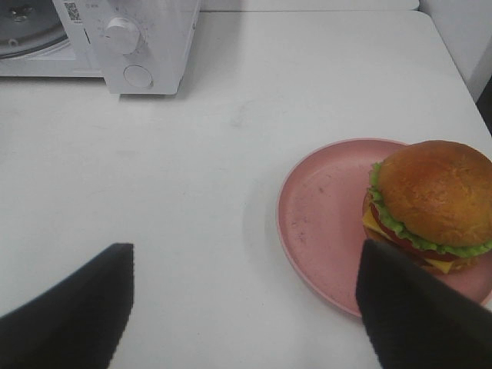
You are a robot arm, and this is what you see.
Is the white microwave at (131, 46) higher or lower than the gripper's aim point in the wrist camera, and by what distance? Report lengths in centimetres.
Answer: up by 4.6 cm
does the burger at (432, 203) fall within 17 cm of gripper tips
Answer: no
How much left-right adjustment before the fingers are lined up with the round pink plate at (323, 216)? Report lengths in centimetres.
Answer: right by 8.5 cm
